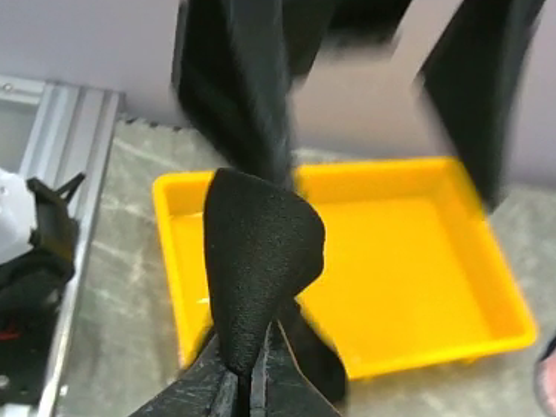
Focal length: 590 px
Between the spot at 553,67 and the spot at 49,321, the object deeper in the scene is the spot at 553,67.
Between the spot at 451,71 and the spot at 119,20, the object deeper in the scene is the spot at 119,20.
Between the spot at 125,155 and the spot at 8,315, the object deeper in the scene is the spot at 125,155.
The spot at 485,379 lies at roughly 63 cm from the camera.
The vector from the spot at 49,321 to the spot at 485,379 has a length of 46 cm.
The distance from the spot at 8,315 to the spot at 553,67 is 65 cm.
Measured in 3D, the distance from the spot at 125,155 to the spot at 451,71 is 51 cm.
